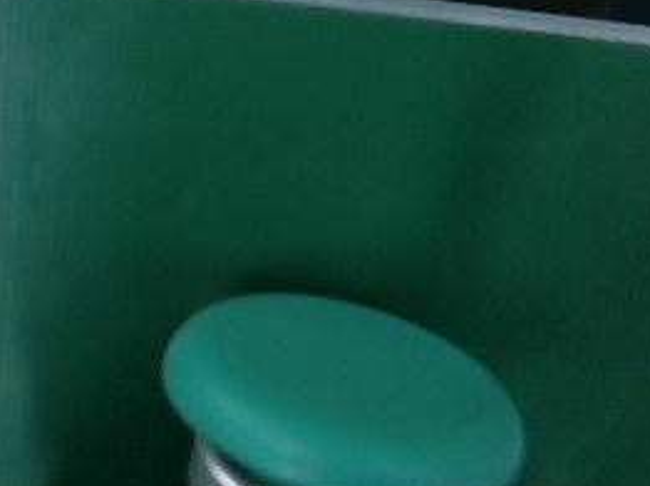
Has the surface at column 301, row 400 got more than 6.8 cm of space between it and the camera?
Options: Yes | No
Yes
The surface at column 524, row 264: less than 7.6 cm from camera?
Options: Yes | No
No
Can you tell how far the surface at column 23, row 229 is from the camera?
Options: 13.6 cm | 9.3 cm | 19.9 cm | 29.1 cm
13.6 cm
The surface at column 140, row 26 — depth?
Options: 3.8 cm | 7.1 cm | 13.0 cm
13.0 cm
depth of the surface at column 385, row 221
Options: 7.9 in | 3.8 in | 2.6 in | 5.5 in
5.5 in
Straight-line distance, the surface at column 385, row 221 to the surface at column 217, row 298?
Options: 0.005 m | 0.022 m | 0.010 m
0.022 m
